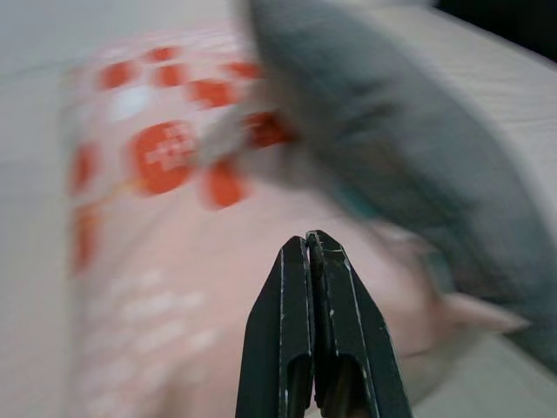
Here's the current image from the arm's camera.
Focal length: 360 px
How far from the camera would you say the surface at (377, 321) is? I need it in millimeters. The surface at (377, 321) is at a depth of 73 mm.
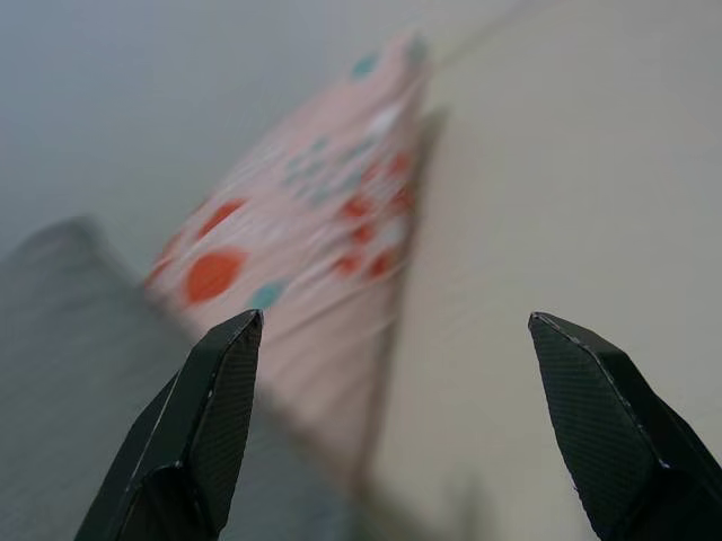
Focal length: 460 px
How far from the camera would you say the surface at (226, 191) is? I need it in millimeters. The surface at (226, 191) is at a depth of 503 mm.
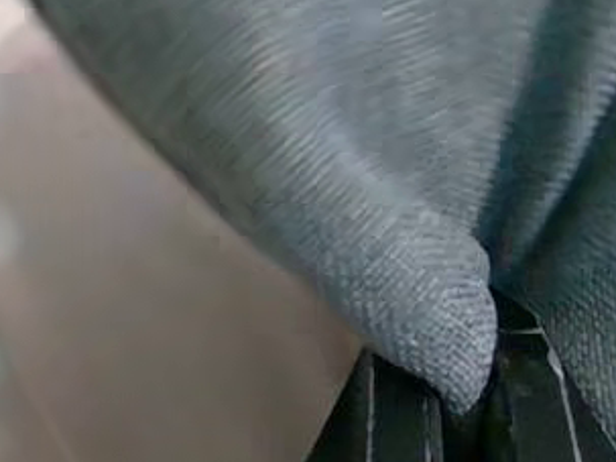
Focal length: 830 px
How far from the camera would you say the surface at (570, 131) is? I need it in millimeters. The surface at (570, 131) is at a depth of 89 mm.
